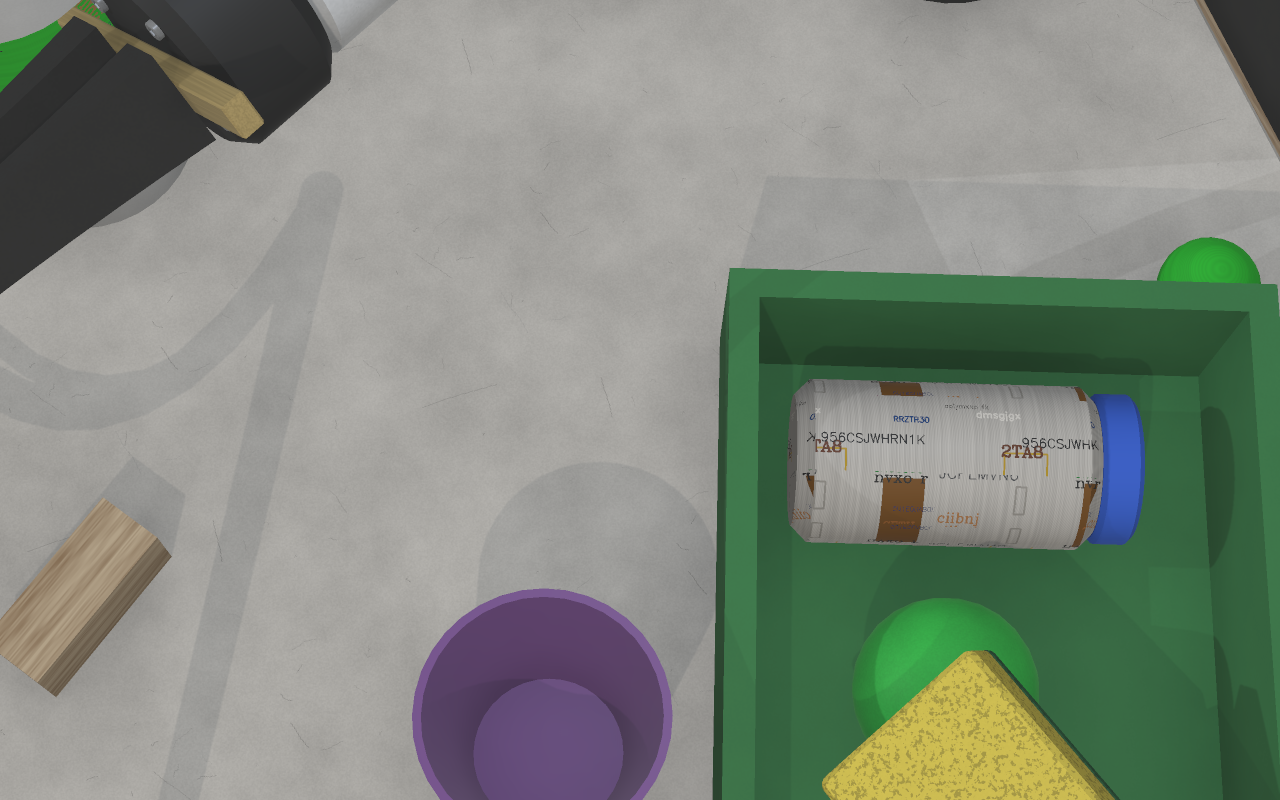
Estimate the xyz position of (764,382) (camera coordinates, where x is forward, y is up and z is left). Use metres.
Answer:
(0.853, 0.007, -0.049)

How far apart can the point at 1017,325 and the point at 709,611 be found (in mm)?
158

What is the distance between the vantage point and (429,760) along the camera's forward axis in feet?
2.390

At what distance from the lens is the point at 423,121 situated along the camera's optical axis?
0.891m

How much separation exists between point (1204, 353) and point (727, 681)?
236mm

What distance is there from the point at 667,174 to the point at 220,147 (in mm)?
183

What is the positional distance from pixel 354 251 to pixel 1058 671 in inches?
12.66

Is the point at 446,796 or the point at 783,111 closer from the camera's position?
the point at 446,796

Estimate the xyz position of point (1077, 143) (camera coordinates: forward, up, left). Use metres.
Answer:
(0.891, 0.105, -0.180)

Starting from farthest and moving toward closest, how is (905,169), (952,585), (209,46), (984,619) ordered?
(905,169) → (952,585) → (984,619) → (209,46)

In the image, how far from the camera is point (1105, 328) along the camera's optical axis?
0.809 m

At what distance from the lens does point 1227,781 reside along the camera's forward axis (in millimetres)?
798

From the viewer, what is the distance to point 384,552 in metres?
0.832

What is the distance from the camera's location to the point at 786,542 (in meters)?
0.833

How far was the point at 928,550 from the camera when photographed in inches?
32.77

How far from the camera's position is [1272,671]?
74.7 cm

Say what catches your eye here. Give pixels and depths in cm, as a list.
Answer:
- jar [963,465]: 78.1 cm
